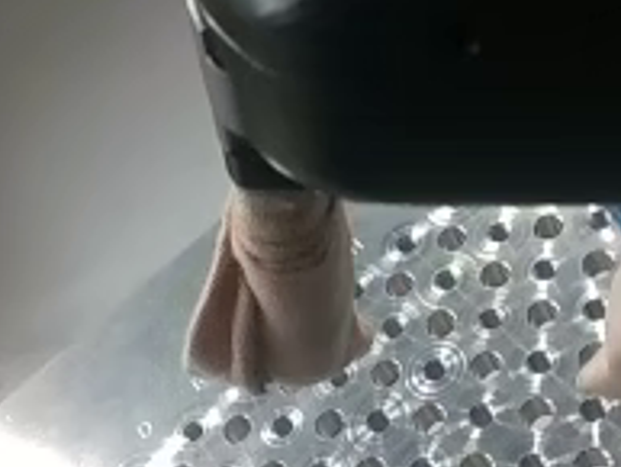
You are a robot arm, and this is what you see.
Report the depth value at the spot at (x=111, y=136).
160.1 centimetres
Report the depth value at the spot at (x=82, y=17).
185.7 centimetres
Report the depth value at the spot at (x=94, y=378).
30.7 centimetres
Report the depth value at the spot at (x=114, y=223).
147.3 centimetres
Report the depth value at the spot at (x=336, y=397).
26.1 centimetres
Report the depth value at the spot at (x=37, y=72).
180.7 centimetres
